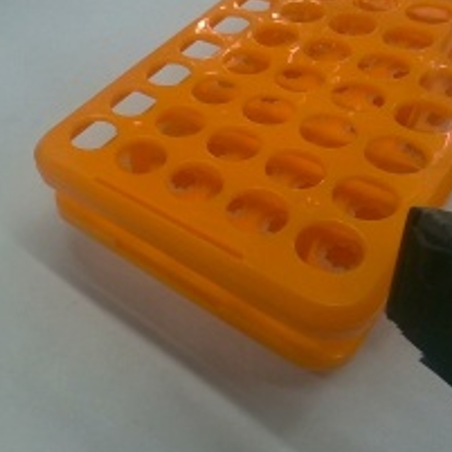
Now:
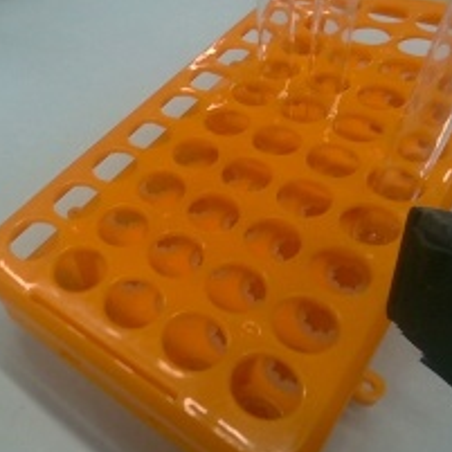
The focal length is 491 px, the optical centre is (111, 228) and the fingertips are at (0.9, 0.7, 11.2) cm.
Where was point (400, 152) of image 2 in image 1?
[450, 58]
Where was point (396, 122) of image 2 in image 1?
[446, 33]
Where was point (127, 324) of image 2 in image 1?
[190, 200]
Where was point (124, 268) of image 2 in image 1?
[184, 155]
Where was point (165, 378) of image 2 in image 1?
[230, 241]
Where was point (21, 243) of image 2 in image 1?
[82, 138]
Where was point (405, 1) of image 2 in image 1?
out of view
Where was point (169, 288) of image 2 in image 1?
[230, 170]
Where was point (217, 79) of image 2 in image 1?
[265, 2]
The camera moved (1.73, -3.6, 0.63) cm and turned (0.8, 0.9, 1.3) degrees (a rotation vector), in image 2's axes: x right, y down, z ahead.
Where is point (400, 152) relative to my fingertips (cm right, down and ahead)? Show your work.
Same point in image 1: (450, 58)
Lens distortion: small
With the camera's turn undone = (450, 58) rotated by (-0.8, -0.9, -1.3) degrees = (433, 60)
Shift in y = 60 - 152 = -92 px
Pixels from centre = 60 - 228 = -168 px
Depth = (focal length * move down - pixels from centre * move ahead) / shift = (491 * (-3.6) - (-168) * 0.63) / (-92) = (-1767.6 - (-105.84)) / (-92) = -1661.76 / (-92) = 18.1 cm
Right of the camera = (x - centre x) * depth / focal length = (400 - 111) * 18.1 / 491 = 10.7 cm
Down from the camera = (y - centre y) * depth / focal length = (152 - 228) * 18.1 / 491 = -2.8 cm
From the fingertips = (right, down, depth) - fingertips = (10.7, -2.8, 18.1) - (0.9, 0.7, 11.2) = (9.8, -3.5, 6.9) cm
Would the fingertips close on that exact spot? no
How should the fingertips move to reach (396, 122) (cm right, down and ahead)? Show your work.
Same point in image 1: (446, 33)
Lens distortion: small
With the camera's turn undone = (446, 33) rotated by (-0.8, -0.9, -1.3) degrees = (429, 36)
Shift in y = 36 - 122 = -86 px
Pixels from centre = 36 - 228 = -192 px
Depth = (focal length * move down - pixels from centre * move ahead) / shift = (491 * (-3.6) - (-192) * 0.63) / (-86) = (-1767.6 - (-120.96)) / (-86) = -1646.64 / (-86) = 19.1 cm
Right of the camera: about 11.2 cm
Down from the camera: about -4.2 cm
From the fingertips = (right, down, depth) - fingertips = (11.2, -4.2, 19.1) - (0.9, 0.7, 11.2) = (10.3, -4.9, 7.9) cm
Would the fingertips close on that exact spot? no
